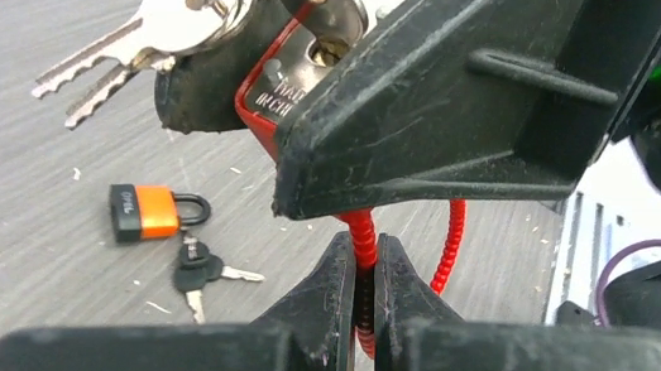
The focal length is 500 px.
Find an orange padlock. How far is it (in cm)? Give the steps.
Location: (145, 213)
Endpoints: (111, 213), (210, 213)
Apparent size = 210 - 111 = 99 px
Physical size: about 7.4 cm
Distance from the camera = focal length * physical size / apparent size = 500 * 7.4 / 99 = 37.4 cm
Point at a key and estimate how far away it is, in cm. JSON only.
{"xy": [219, 270], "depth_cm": 37.0}
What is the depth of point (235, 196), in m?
0.43
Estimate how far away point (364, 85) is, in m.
0.06
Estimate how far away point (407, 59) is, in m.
0.06
